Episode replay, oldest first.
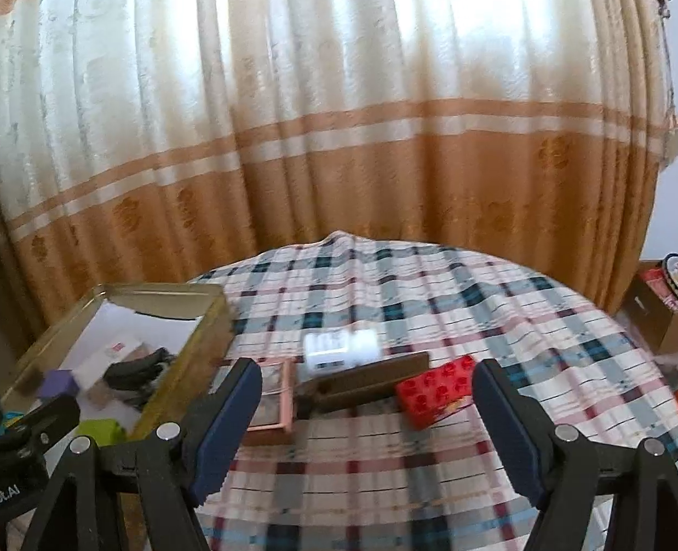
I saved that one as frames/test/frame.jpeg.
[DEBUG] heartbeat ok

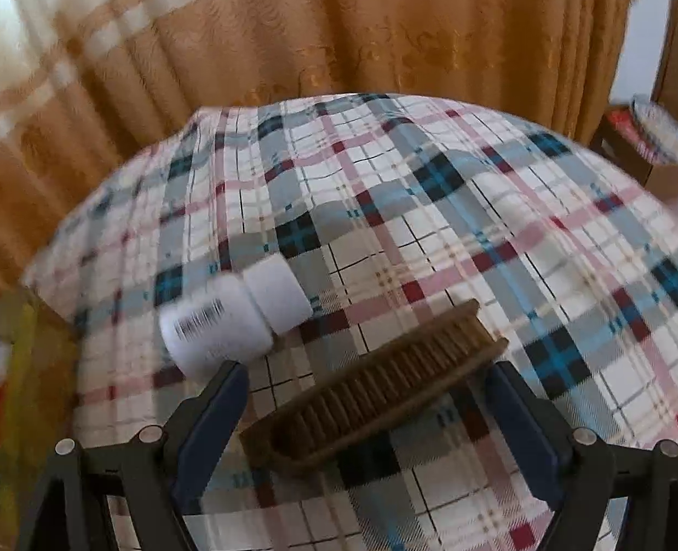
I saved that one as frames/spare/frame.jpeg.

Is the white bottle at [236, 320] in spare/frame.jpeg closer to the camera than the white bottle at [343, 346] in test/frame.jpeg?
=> Yes.
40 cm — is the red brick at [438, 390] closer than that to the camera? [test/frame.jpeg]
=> Yes.
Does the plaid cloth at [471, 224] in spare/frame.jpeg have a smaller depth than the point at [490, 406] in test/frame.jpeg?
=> No.
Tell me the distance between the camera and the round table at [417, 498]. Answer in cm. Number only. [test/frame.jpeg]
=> 15.8
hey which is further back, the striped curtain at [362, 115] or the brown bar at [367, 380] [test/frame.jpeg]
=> striped curtain
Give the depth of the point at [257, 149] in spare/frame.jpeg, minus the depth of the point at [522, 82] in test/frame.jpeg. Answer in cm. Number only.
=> -27.9
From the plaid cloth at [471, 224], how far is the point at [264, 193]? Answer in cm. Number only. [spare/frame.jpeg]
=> 11.8
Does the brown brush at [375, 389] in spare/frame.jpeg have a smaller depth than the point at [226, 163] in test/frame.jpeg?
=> Yes.
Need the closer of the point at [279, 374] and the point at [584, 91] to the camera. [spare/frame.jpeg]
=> point at [279, 374]
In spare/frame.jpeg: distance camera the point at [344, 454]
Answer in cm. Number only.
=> 10.9
